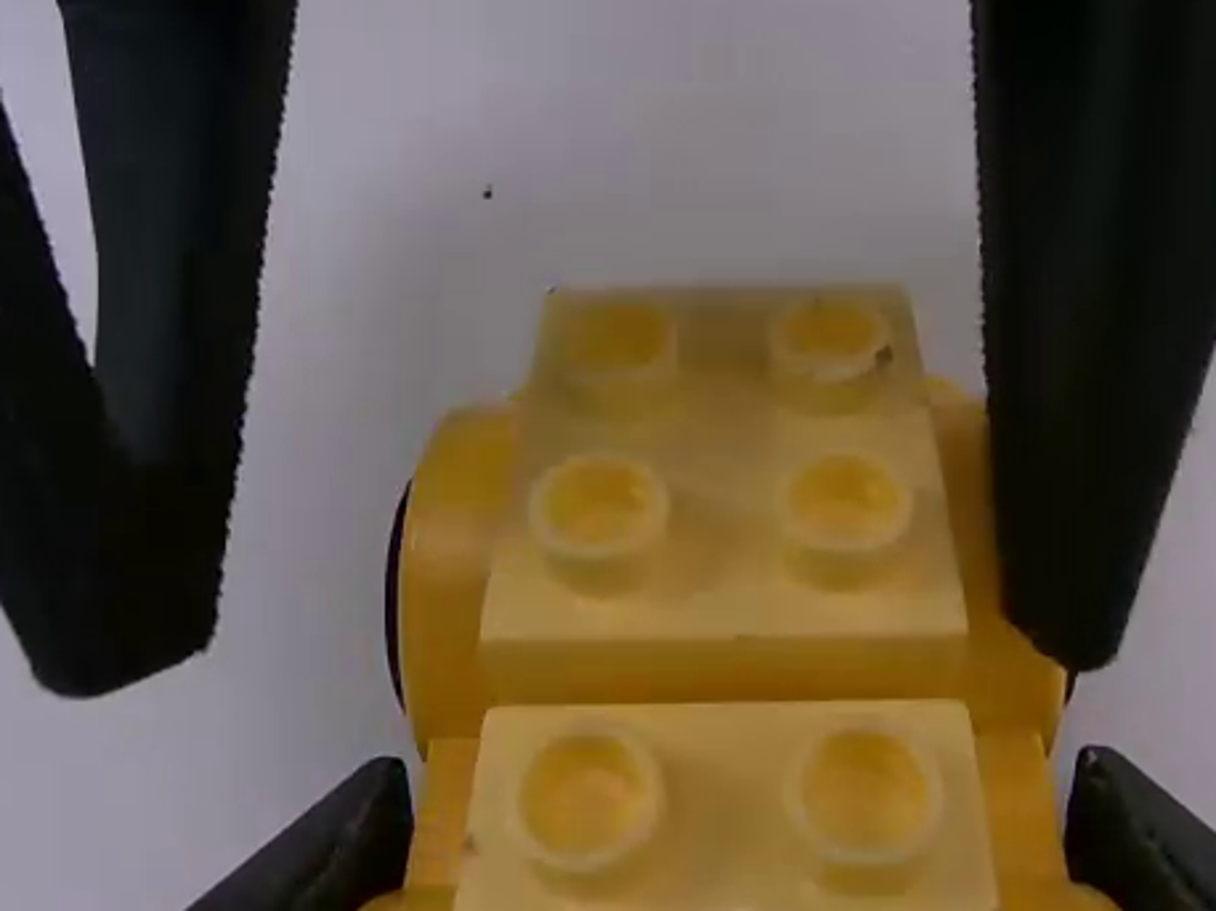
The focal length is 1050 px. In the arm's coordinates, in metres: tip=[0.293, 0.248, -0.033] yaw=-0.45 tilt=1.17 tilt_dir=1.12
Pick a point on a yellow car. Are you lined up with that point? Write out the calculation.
Yellow car: pixel (726, 580)
Where the gripper would land if lowered straight down: (746, 816)
Offset right in the image ≈ -0.001 m
Offset up in the image ≈ 0.003 m
Image right, in the arm's axes = (cos(yaw), sin(yaw)) = (cos(-0.45), sin(-0.45)) = (0.900, -0.435)
Image up, in the arm's axes = (-sin(yaw), cos(yaw)) = (0.435, 0.900)
Move = offset right · image right + offset up · image up = -0.001 · (0.900, -0.435) + 0.003 · (0.435, 0.900) = (0.000, 0.003) m
Target = tip + move = (0.293, 0.248) + (0.000, 0.003) = (0.293, 0.251) m
Length of the move = √(0.000² + 0.003²) = 0.003 m
Lined up (within 0.02 m)? 0.003 < 0.02, so yes
